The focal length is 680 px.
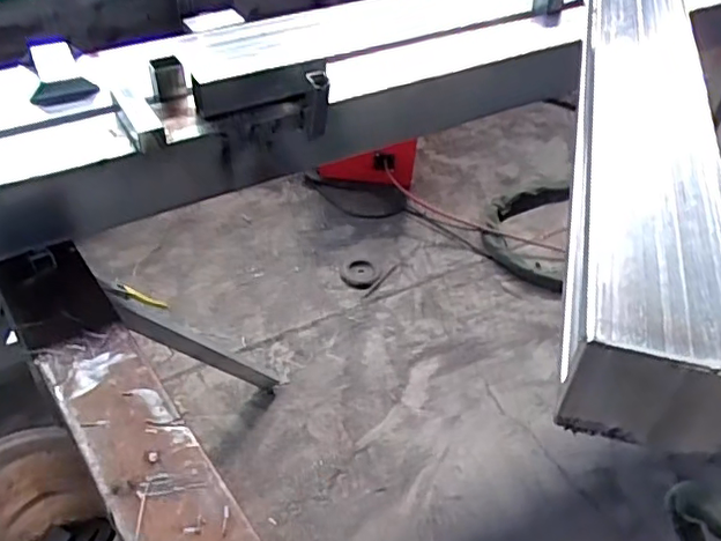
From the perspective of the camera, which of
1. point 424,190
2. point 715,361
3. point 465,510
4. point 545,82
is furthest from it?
point 424,190

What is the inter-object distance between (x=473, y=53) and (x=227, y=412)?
80.6cm

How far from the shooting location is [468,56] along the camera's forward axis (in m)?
0.846

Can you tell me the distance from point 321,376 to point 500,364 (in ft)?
1.242

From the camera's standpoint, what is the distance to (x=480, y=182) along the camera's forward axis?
1973 millimetres

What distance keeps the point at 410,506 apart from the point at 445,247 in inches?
27.30

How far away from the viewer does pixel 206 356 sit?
1172mm

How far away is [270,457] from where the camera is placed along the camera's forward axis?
1.225 meters

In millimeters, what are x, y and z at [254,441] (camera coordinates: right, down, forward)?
(-195, 314, 1252)

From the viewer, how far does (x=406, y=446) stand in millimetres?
1271

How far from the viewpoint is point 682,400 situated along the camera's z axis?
1.306 ft

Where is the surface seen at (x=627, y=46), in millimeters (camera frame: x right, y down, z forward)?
(397, -332, 1009)

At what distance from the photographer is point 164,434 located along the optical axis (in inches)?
20.69

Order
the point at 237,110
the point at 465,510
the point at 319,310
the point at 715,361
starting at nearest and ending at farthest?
the point at 715,361 < the point at 237,110 < the point at 465,510 < the point at 319,310

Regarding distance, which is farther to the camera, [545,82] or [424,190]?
[424,190]

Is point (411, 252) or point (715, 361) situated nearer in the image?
point (715, 361)

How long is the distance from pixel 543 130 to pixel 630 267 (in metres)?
1.802

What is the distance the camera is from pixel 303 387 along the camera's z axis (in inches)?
52.99

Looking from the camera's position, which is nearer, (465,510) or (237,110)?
(237,110)

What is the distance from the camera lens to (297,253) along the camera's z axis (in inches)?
63.92

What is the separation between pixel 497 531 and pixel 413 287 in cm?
59.1

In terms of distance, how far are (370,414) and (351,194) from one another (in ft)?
2.231

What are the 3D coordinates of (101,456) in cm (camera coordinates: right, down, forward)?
(-19.6, 14.0, 51.3)
